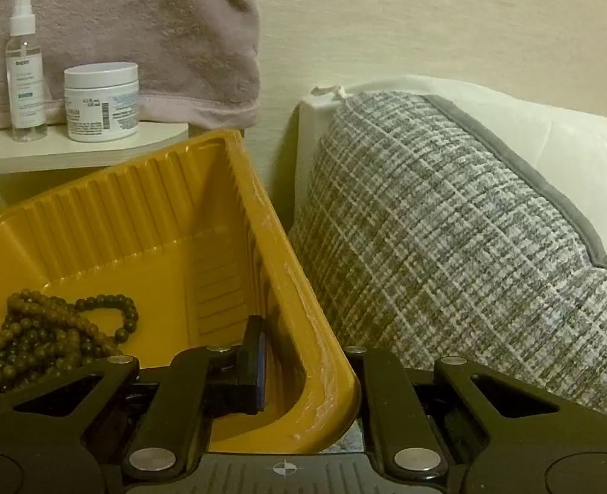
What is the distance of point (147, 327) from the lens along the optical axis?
236 mm

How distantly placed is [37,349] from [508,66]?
0.57 metres

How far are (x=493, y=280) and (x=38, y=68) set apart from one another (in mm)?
354

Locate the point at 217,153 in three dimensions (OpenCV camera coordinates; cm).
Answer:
(-5.9, -6.4, 30.6)

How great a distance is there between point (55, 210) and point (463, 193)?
27.4 cm

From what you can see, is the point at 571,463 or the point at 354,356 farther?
the point at 354,356

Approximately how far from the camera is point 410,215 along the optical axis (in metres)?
0.24

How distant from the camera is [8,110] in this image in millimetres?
333

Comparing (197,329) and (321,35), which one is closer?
(197,329)

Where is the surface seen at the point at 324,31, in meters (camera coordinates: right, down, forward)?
(0.022, -0.218, 0.424)

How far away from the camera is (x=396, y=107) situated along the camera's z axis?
28.6 cm

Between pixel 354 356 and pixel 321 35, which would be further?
pixel 321 35

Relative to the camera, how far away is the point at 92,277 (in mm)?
305

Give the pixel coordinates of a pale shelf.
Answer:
[2,159]

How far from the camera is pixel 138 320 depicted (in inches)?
9.66

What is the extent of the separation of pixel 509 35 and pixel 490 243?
41.1 cm

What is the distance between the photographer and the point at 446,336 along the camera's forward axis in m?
0.20

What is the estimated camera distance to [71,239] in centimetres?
30.4
